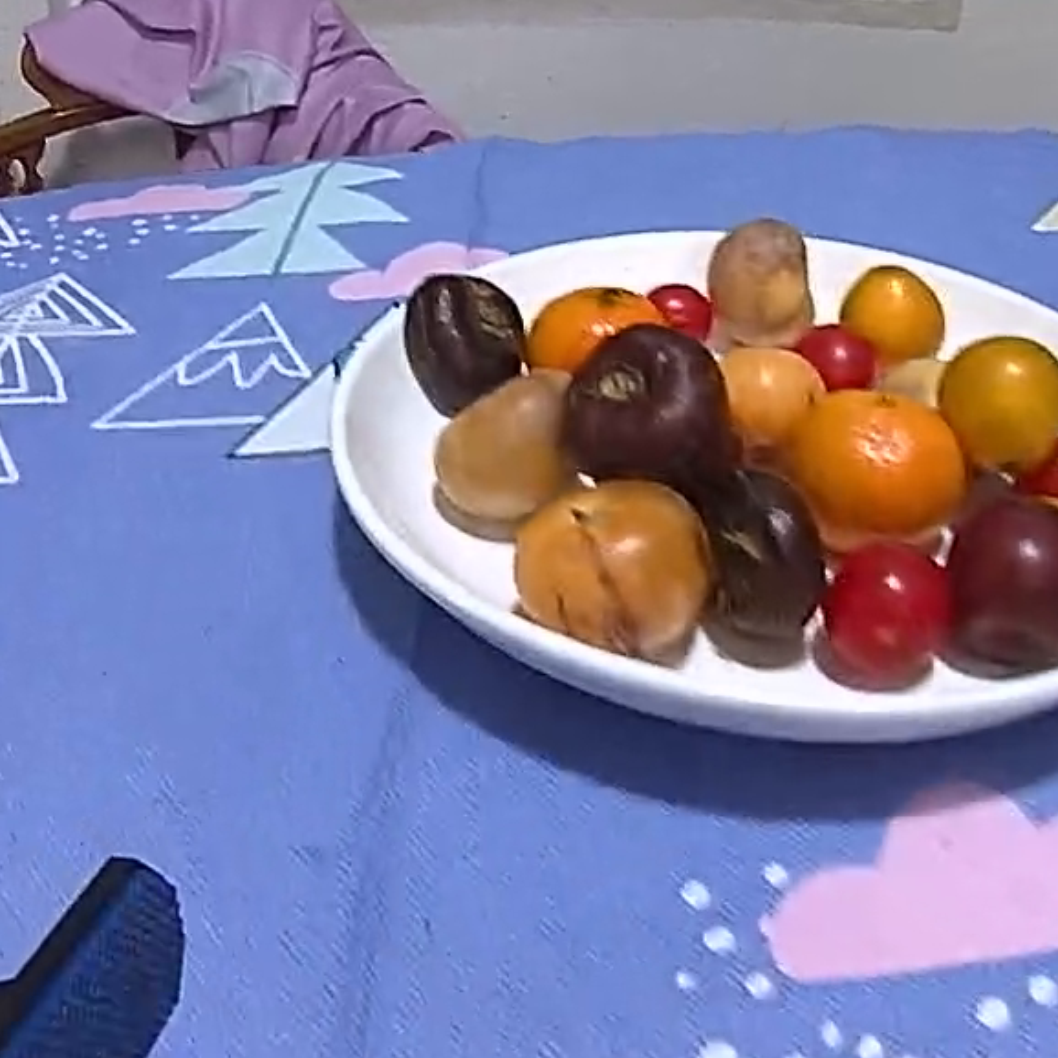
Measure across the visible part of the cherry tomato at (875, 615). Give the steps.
Real span ~ 2.9 cm
Edge pixels: (822, 615), (950, 615)
Apparent span = 950 - 822 = 128 px
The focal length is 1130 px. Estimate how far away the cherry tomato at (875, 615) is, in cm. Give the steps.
Depth = focal length * real span / apparent span = 1130 * 2.9 / 128 = 25.6 cm
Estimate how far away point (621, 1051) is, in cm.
19.4
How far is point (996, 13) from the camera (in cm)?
134.8
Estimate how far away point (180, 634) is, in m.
0.279
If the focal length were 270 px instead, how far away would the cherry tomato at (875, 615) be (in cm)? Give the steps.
Depth = focal length * real span / apparent span = 270 * 2.9 / 128 = 6.1 cm
